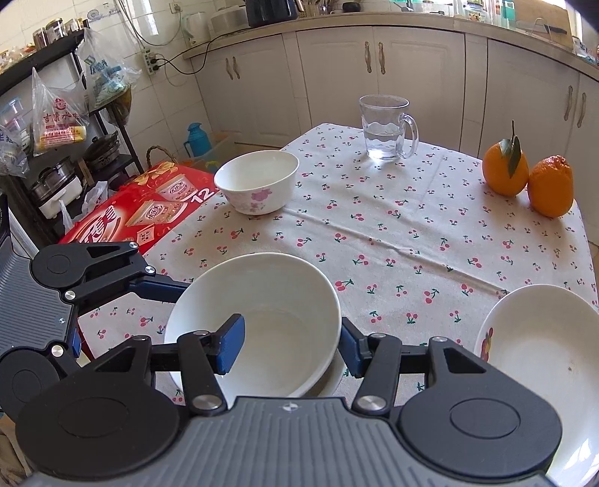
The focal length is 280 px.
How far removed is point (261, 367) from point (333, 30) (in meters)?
1.27

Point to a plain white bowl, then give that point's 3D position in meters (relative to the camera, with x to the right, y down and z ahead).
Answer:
(258, 318), at (-0.020, 0.040, 0.177)

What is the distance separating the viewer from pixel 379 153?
1.359 feet

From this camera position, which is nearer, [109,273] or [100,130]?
[109,273]

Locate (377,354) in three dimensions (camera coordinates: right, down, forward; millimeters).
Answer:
(28, 31, 83)

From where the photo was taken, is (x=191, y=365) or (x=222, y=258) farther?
(x=222, y=258)

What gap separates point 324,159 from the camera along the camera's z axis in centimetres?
44.7

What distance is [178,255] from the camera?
0.34 meters

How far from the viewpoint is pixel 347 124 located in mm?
1210

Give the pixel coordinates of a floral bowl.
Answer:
(258,180)

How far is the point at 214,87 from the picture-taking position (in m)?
1.51

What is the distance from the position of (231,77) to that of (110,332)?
5.259 feet

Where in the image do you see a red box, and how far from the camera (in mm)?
[146, 210], 497 mm

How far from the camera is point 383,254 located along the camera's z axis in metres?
0.28

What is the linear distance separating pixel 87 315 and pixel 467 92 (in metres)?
1.25

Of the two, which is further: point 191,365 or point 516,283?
point 516,283

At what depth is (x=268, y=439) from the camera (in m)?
0.04

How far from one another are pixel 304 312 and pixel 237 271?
0.05 m

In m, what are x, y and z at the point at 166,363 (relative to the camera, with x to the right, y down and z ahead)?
(-0.046, 0.039, 0.090)

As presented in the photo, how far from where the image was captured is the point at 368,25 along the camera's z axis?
2.570 feet
